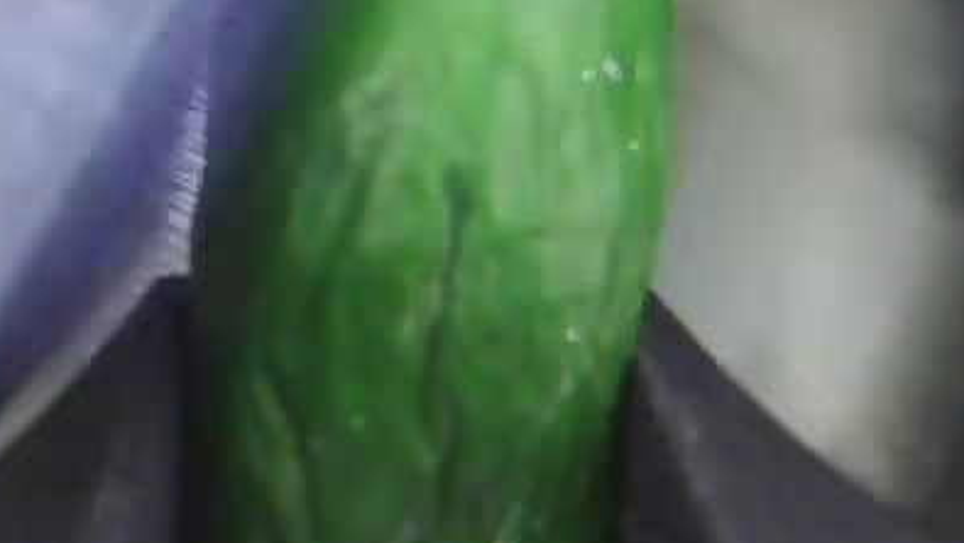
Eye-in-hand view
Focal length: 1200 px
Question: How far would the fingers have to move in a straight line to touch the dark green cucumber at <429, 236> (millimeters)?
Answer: Something like 44 millimeters.

